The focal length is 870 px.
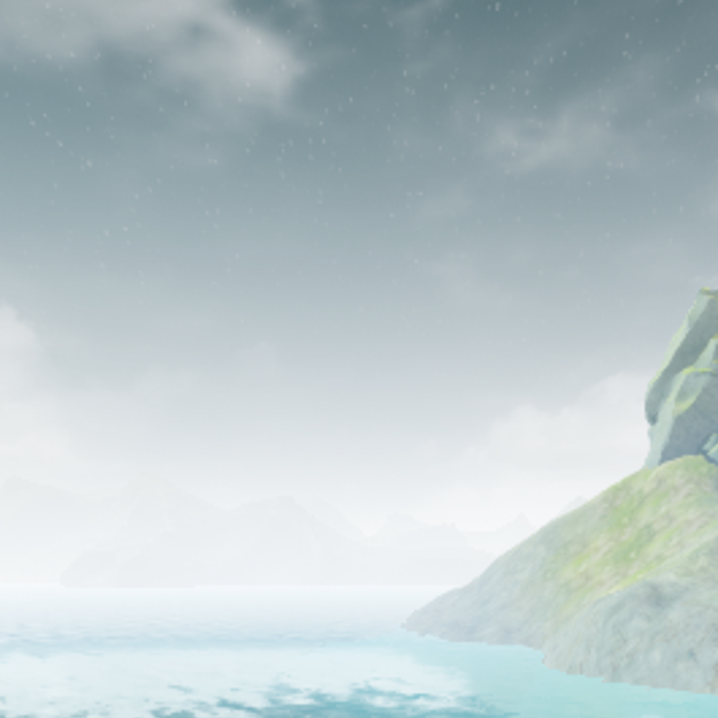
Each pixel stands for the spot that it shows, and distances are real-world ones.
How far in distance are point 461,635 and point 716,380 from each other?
2620 cm

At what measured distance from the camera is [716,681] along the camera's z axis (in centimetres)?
3115

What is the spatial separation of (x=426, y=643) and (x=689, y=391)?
26.7m

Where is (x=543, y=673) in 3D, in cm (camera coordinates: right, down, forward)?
(874, 1505, 3947)

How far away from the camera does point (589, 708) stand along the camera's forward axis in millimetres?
34160

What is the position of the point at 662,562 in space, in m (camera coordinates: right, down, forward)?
(16.86, 11.55, 47.13)

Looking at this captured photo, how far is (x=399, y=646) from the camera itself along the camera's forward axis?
198 feet

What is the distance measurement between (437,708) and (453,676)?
9.89 ft

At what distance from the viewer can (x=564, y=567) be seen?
57.2 m

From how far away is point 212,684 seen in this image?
60.1 meters

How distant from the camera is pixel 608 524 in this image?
5883 cm

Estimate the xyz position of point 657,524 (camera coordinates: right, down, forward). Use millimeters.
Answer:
(18757, 10713, 53681)

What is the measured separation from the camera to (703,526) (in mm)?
49091

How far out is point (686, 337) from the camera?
66.5m

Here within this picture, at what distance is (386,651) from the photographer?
60170 mm
